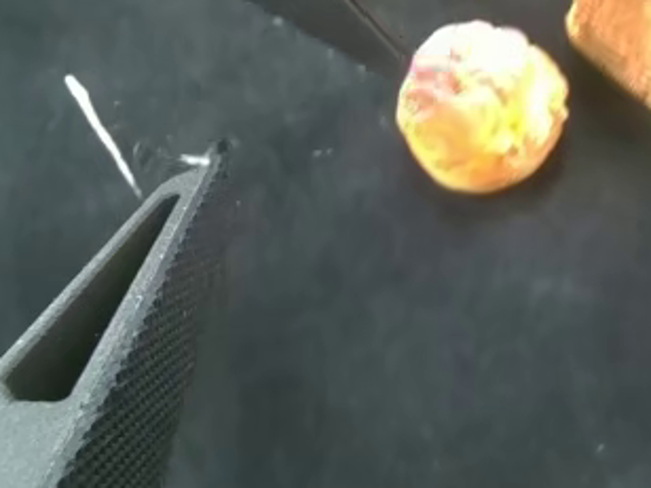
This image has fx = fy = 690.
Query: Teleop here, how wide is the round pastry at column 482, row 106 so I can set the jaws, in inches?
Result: About 3.0 inches
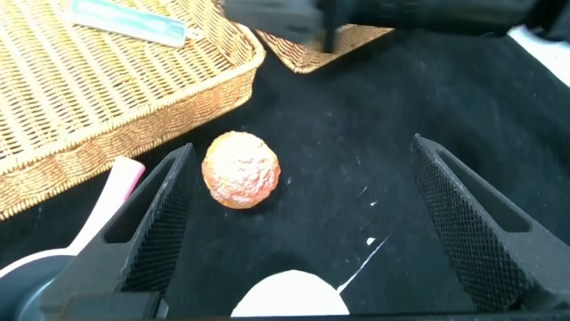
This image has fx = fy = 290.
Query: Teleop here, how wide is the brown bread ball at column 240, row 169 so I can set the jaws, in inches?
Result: About 2.8 inches
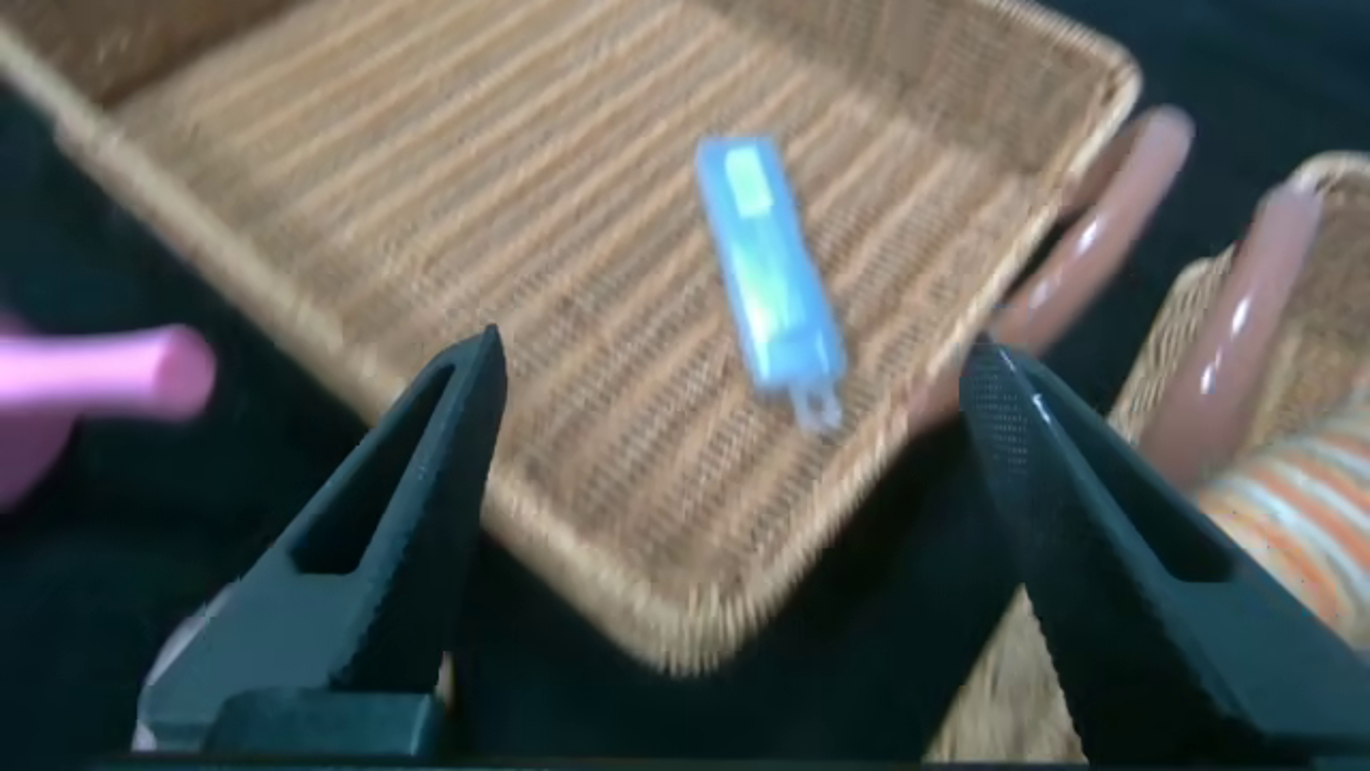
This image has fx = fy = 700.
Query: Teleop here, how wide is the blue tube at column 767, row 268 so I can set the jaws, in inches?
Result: About 1.4 inches
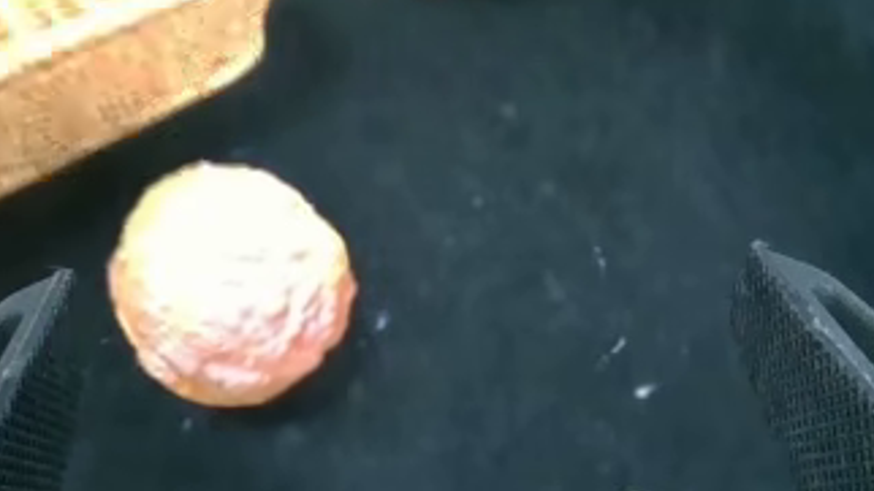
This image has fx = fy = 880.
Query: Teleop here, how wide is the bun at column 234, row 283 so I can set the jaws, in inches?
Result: About 2.9 inches
